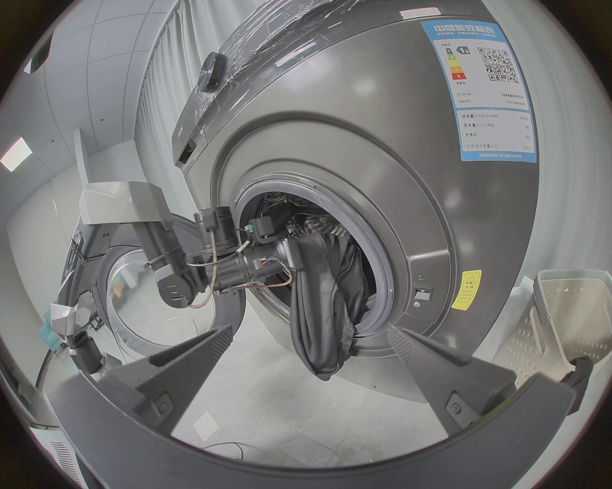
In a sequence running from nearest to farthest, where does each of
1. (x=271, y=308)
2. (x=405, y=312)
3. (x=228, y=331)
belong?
(x=228, y=331) < (x=405, y=312) < (x=271, y=308)

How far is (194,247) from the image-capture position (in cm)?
33.1

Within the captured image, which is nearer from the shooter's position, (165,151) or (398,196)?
(398,196)

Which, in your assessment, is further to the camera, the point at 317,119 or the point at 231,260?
the point at 231,260

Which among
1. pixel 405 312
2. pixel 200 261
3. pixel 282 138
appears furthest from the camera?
pixel 200 261

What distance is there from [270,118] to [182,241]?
31.7 cm

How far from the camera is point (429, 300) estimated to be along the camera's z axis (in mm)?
160

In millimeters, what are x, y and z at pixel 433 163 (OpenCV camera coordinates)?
(94, -60, 97)

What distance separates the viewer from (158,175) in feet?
6.345

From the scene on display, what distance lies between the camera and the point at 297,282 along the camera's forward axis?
261 mm

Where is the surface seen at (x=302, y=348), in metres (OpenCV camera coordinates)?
(-0.007, 0.185, 0.264)

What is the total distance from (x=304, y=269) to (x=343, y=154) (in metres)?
0.173

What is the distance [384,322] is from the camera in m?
0.221

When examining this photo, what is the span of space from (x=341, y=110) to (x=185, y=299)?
29.3cm

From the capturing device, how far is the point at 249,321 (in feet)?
2.757

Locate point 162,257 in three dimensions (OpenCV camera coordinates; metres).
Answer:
(-0.200, 0.018, 0.184)

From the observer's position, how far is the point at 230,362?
0.617 m

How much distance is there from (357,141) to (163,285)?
290mm

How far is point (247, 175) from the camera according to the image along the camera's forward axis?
0.758ft

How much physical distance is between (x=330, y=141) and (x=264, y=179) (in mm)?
105

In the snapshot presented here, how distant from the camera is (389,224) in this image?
0.155m

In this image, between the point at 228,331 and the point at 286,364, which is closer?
the point at 228,331

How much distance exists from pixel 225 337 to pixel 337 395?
0.563 metres
